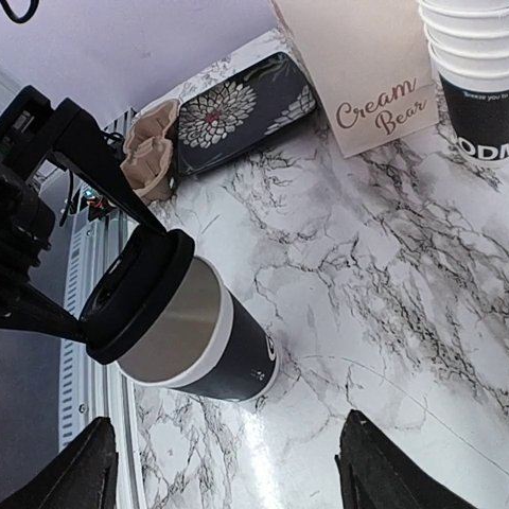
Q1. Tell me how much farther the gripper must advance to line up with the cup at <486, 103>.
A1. 0.164 meters.

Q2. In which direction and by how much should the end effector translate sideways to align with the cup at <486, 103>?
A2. Right 0.187 meters.

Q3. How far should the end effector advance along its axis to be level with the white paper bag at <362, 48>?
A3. 0.238 meters.

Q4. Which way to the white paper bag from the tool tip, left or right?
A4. Right.

